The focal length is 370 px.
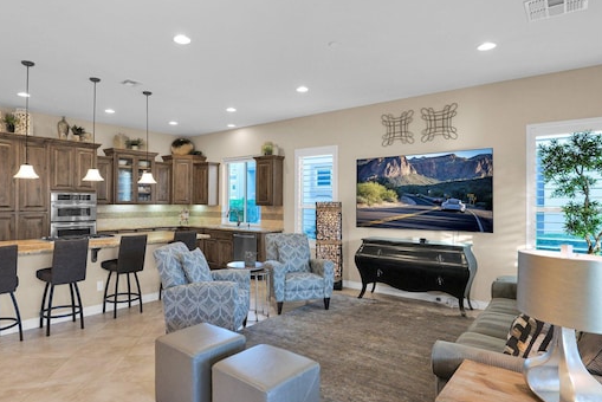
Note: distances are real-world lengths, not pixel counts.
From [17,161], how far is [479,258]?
6827 millimetres

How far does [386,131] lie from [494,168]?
1.59m

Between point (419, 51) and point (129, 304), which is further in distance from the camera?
point (129, 304)

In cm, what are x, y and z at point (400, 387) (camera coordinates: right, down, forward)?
(75, 142, 290)

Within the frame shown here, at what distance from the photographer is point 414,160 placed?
5.52 m

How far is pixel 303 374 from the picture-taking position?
7.03 ft

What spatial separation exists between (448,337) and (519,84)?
318 cm

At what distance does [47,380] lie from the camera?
9.29 feet

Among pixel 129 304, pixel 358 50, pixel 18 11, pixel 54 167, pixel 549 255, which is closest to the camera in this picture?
pixel 549 255

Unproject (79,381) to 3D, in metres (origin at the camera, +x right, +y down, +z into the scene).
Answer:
(-1.75, 1.43, 2.83)

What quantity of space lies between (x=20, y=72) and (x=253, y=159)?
3972 millimetres

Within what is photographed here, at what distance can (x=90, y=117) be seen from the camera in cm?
652

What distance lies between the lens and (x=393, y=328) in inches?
167

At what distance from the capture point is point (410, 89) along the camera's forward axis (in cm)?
514

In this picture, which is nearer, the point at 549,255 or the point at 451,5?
the point at 549,255

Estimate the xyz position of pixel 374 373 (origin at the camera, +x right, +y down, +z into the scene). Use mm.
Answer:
(595, 1417, 3117)

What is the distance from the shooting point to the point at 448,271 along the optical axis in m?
4.72

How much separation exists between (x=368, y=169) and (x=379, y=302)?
2006 mm

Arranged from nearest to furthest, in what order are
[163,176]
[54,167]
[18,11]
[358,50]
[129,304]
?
[18,11] → [358,50] → [129,304] → [54,167] → [163,176]

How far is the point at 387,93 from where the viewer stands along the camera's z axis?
17.6 ft

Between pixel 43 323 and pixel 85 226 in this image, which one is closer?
pixel 43 323

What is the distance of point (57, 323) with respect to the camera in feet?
13.5

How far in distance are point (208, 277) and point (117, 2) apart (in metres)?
2.64
